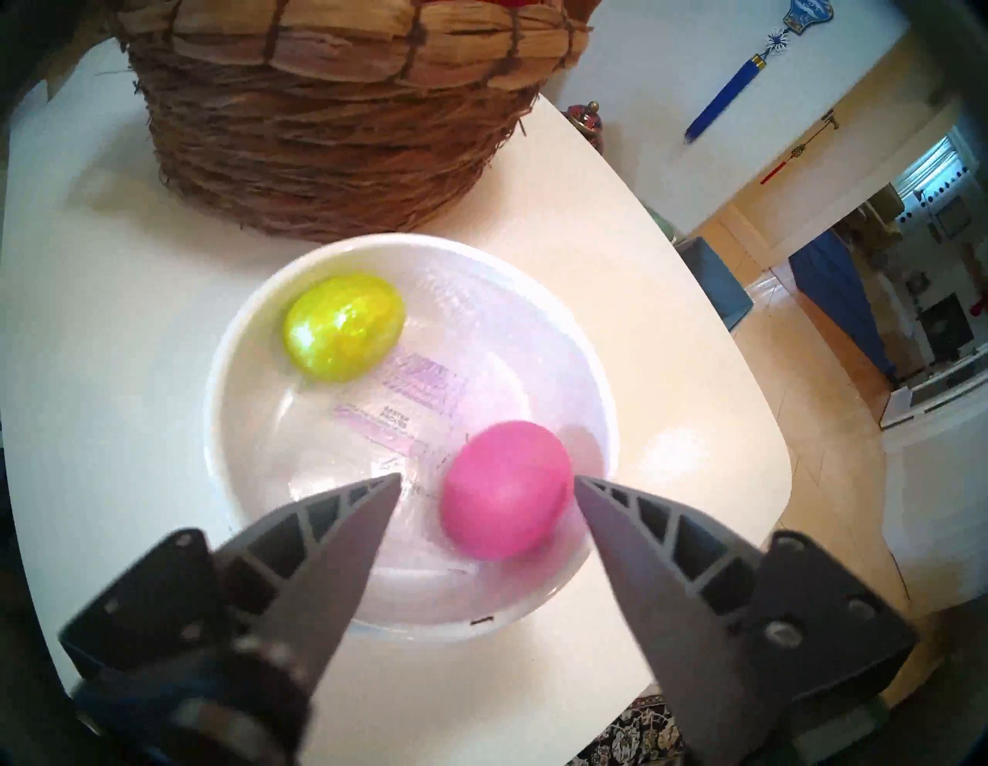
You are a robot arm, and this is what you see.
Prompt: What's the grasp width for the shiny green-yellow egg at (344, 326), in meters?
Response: 0.044 meters

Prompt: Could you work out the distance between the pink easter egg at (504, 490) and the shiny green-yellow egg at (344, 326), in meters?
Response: 0.073 meters

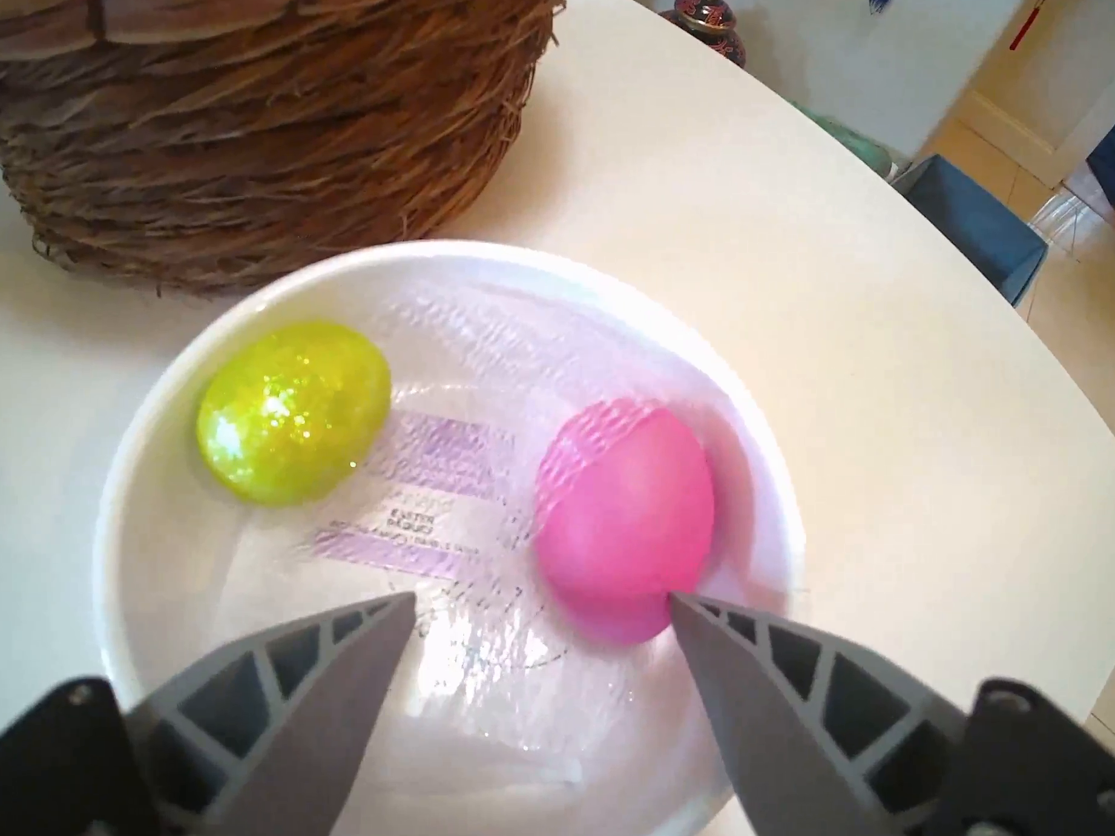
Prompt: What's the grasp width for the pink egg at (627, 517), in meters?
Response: 0.041 meters

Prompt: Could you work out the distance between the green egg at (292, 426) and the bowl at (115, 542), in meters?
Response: 0.039 meters

